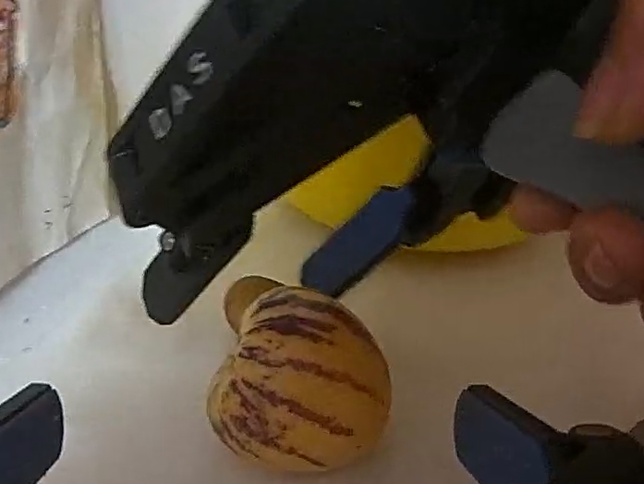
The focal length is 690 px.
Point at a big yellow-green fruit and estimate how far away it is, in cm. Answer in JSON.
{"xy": [388, 159], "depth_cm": 27.6}
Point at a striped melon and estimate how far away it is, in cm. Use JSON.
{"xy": [300, 397], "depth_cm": 17.5}
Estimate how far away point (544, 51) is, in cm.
12.1
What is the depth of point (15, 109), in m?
0.220
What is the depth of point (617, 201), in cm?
11.7
